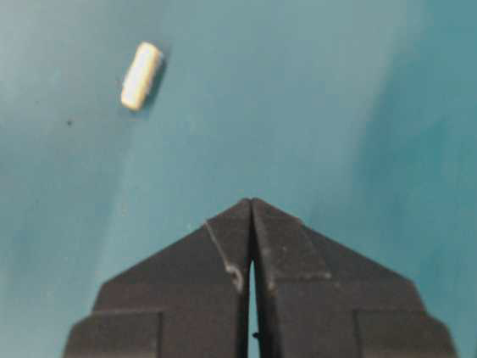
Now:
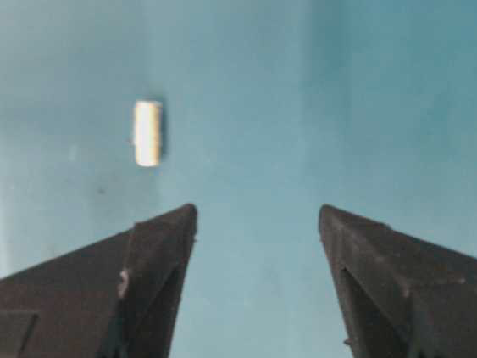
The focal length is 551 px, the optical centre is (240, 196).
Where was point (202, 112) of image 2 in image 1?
[201, 74]
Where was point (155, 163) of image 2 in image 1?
[137, 108]
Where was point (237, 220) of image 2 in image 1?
[204, 194]
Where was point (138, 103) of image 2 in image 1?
[140, 46]
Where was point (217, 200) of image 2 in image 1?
[189, 166]
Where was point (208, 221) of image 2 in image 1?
[173, 186]
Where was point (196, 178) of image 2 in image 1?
[174, 137]
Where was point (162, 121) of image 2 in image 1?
[157, 71]
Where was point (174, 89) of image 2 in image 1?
[180, 44]
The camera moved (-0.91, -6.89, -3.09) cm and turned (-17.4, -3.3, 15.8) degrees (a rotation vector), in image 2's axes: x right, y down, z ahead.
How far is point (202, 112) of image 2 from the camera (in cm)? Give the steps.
Match in image 1: (201, 74)
Lens distortion: small
With the camera's turn undone = (201, 74) rotated by (17.4, 3.3, -15.8) degrees = (170, -104)
Shift in y = -104 - 112 = -216 px
Pixels from centre = -104 - 196 = -300 px
Depth = (focal length * move down - pixels from centre * move ahead) / shift = (551 * (-6.89) - (-300) * (-3.09)) / (-216) = (-3796.39 - 927) / (-216) = -4723.39 / (-216) = 21.9 cm
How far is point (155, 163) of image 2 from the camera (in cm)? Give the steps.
Match in image 1: (137, 108)
Lens distortion: small
With the camera's turn undone = (137, 108) rotated by (17.4, 3.3, -15.8) degrees = (115, -43)
Shift in y = -43 - 163 = -206 px
Pixels from centre = -43 - 196 = -239 px
Depth = (focal length * move down - pixels from centre * move ahead) / shift = (551 * (-6.89) - (-239) * (-3.09)) / (-206) = (-3796.39 - 738.51) / (-206) = -4534.9 / (-206) = 22.0 cm
